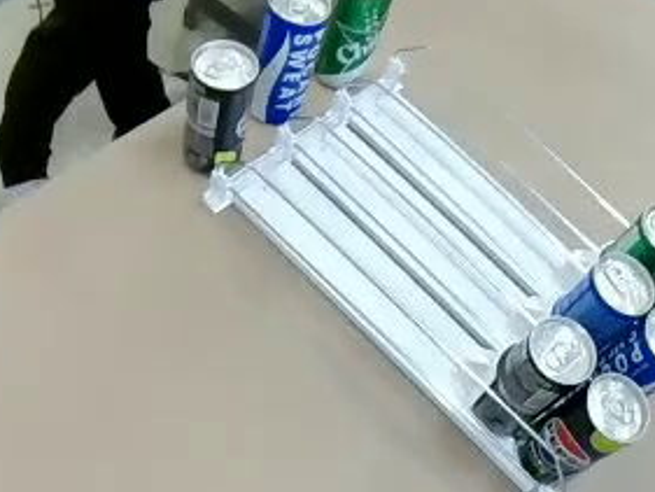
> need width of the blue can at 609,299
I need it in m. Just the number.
0.062
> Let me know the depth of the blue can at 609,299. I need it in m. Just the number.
0.588
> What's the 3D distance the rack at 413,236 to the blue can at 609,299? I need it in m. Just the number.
0.203
